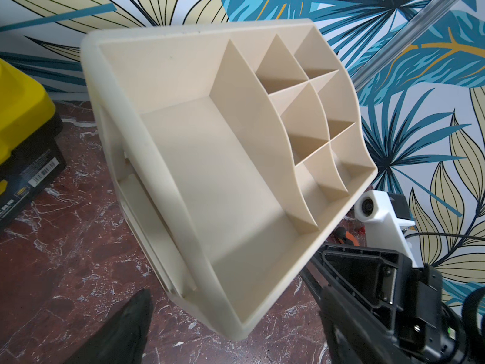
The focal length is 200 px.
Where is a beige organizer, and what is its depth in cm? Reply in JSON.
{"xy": [227, 108], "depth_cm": 17.7}
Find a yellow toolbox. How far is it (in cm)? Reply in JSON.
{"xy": [4, 160], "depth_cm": 18.8}
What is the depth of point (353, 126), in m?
0.207
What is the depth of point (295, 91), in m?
0.174
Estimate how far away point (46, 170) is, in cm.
27.6
